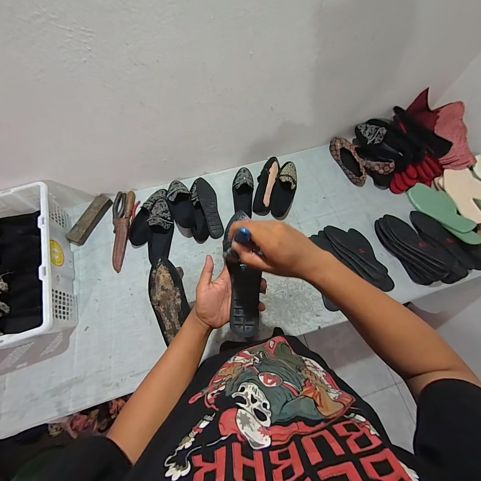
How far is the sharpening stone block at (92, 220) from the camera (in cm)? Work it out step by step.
Edge pixels: (107, 196), (71, 243)
Physical size across the view ≈ 21.6 cm
Size in pixels = √((107 - 71)² + (243 - 196)²) = 59 px
Focal length ≈ 230 px
Depth = focal length · physical size / size in pixels = 230 · 21.6 / 59 = 84.2 cm
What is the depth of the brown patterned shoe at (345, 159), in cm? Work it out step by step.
Edge pixels: (332, 138), (365, 183)
Physical size across the view ≈ 22.7 cm
Size in pixels = √((365 - 332)² + (183 - 138)²) = 56 px
Depth = focal length · physical size / size in pixels = 230 · 22.7 / 56 = 93.2 cm
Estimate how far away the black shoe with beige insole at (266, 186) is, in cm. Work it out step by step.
Edge pixels: (273, 156), (259, 215)
Physical size across the view ≈ 23.6 cm
Size in pixels = √((273 - 259)² + (215 - 156)²) = 61 px
Depth = focal length · physical size / size in pixels = 230 · 23.6 / 61 = 89.0 cm
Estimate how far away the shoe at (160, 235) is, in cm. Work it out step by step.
Edge pixels: (160, 197), (161, 258)
Physical size across the view ≈ 21.3 cm
Size in pixels = √((161 - 160)² + (258 - 197)²) = 61 px
Depth = focal length · physical size / size in pixels = 230 · 21.3 / 61 = 80.3 cm
